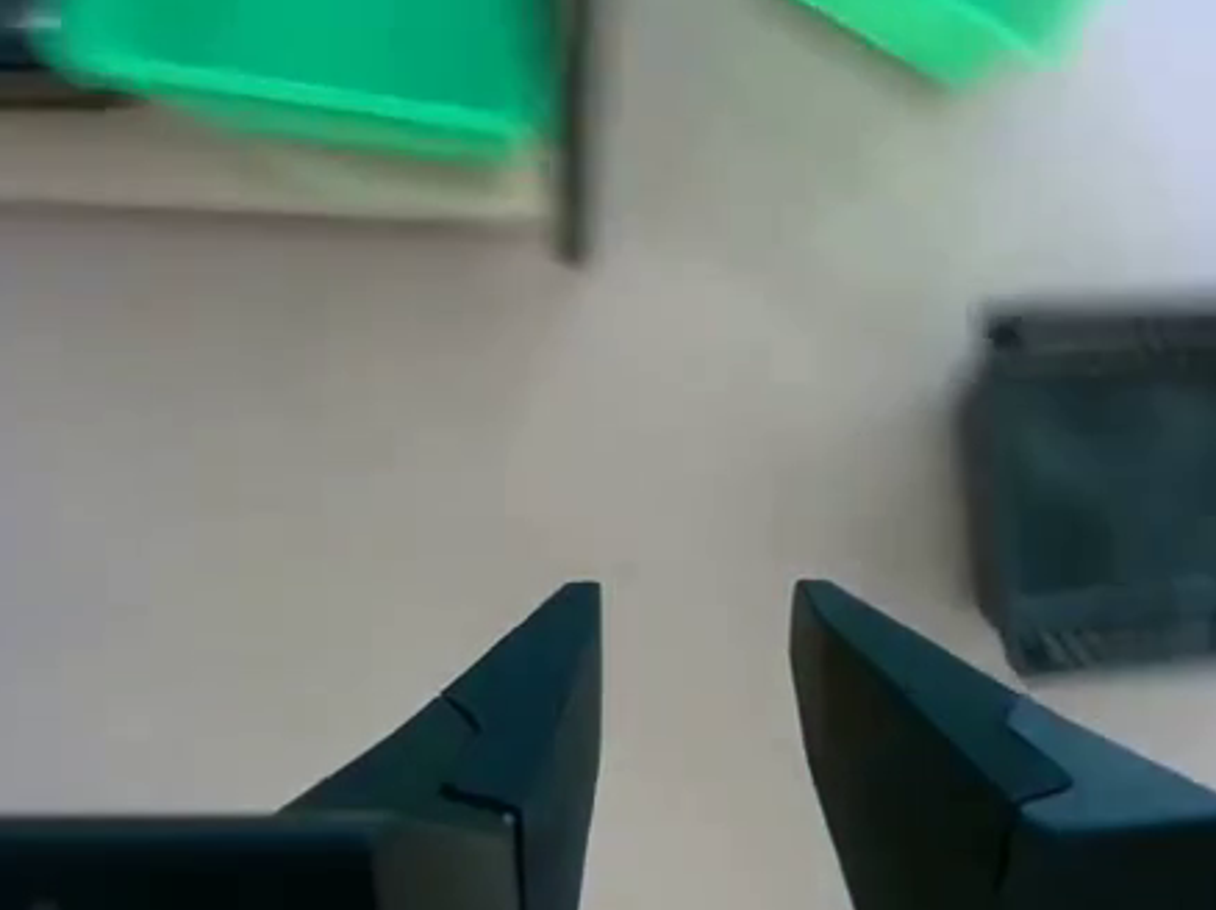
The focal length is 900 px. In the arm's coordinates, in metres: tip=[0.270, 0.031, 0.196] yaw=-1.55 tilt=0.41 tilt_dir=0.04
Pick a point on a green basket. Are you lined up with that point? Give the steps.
Green basket: at (956, 26)
Spot straight below the gripper: (672, 563)
Gap right in the picture ≈ 0.094 m
Gap up in the picture ≈ 0.177 m
Picture right, in the arm's axes = (cos(yaw), sin(yaw)) = (cos(-1.55), sin(-1.55)) = (0.021, -1.000)
Picture up, in the arm's axes = (-sin(yaw), cos(yaw)) = (1.000, 0.021)
Move = gap right * picture right + gap up * picture up = 0.094 * (0.021, -1.000) + 0.177 * (1.000, 0.021) = (0.179, -0.090) m
Goal = tip + move = (0.270, 0.031) + (0.179, -0.090) = (0.449, -0.059) m
Length of the move = sqrt(0.179^2 + (-0.090)^2) = 0.200 m
Lined up (within 0.02 m)? 0.200 >= 0.02, so no
